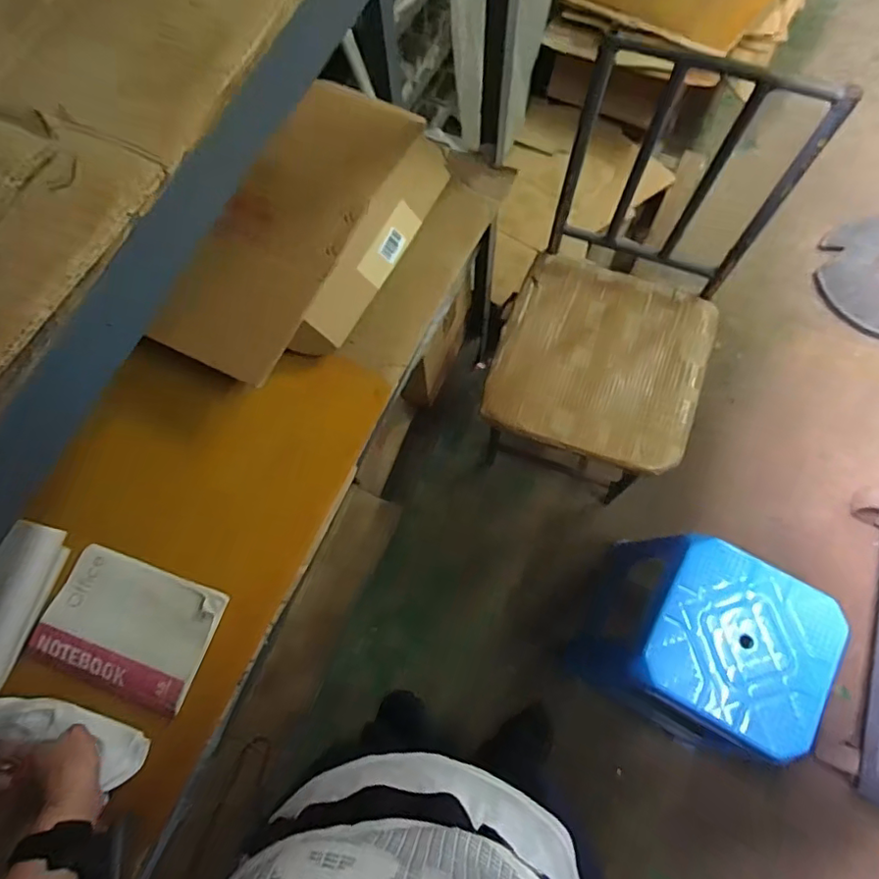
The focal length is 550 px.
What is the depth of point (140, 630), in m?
0.679
